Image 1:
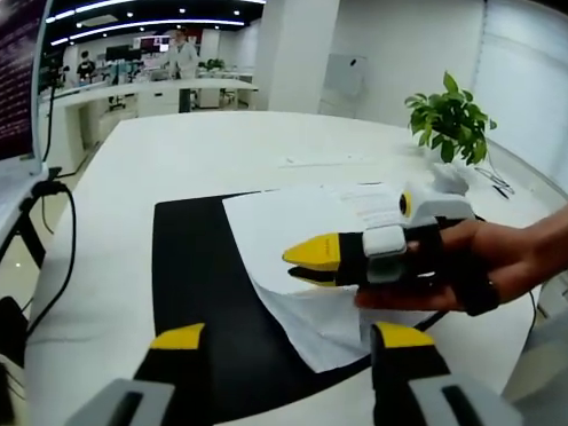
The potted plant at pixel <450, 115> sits 71.6 centimeters from the camera.
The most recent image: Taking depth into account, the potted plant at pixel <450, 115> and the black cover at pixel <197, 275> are 98.2 centimeters apart.
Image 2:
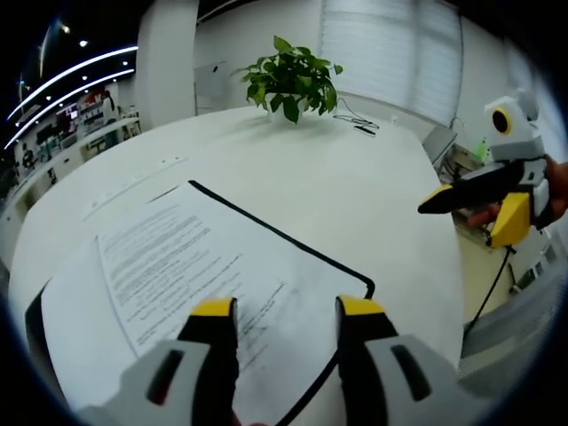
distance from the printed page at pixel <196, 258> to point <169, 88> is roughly 282.6 centimeters
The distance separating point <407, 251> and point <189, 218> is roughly 27.9 centimeters.
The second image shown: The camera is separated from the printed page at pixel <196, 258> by 16.8 centimeters.
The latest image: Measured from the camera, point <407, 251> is 20.1 centimeters away.
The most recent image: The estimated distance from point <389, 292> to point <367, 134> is 73.2 centimeters.
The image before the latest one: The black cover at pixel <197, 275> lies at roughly 25.4 centimeters from the camera.
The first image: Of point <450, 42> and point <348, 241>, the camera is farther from point <450, 42>.
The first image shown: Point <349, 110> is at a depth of 328.4 centimeters.
